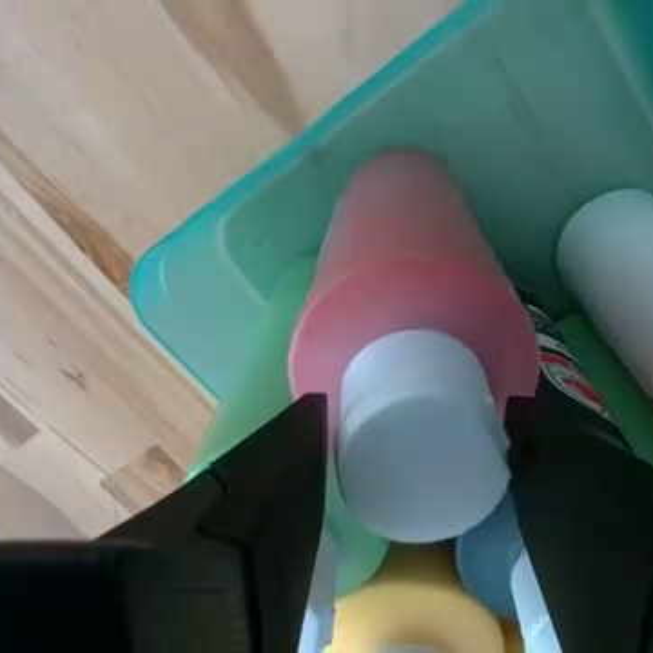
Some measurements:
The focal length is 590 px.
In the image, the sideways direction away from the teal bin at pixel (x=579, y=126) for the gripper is left.
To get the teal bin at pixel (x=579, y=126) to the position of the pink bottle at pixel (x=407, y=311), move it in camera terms 7.4 cm left, 7.5 cm down and 11.6 cm back.
